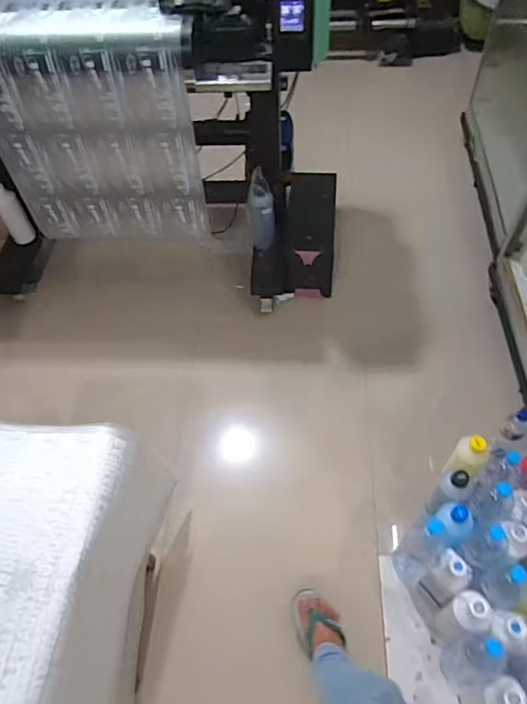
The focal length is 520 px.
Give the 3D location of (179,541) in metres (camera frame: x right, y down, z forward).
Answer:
(-0.242, 0.545, 1.485)

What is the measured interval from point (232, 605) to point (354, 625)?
34.0 centimetres

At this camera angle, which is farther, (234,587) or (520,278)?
(520,278)

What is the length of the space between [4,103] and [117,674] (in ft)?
4.98

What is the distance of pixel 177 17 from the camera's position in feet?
4.43

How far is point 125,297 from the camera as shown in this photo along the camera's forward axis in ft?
7.54

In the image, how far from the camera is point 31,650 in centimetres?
87.5

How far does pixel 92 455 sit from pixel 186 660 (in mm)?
689

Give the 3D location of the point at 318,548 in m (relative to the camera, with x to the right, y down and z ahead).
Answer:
(0.161, 0.579, 1.521)

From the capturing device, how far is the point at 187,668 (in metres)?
1.37

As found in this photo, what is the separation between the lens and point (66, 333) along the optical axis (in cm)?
218.9

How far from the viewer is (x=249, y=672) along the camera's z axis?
1404mm

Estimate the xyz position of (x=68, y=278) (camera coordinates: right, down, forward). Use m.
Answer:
(-0.820, -0.307, 2.172)

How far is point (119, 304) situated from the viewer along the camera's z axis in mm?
2289

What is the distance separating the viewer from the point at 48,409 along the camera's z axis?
1777 millimetres

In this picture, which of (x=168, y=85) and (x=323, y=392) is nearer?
(x=168, y=85)

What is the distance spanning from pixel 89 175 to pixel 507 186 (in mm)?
1562

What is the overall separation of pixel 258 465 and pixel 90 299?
111.6cm

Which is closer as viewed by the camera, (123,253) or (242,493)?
(242,493)

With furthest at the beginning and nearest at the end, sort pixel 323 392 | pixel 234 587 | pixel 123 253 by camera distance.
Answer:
pixel 123 253, pixel 323 392, pixel 234 587

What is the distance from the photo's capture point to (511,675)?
1127 mm

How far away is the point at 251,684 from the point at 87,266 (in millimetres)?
1666

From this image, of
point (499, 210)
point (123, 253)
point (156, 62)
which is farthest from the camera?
point (123, 253)
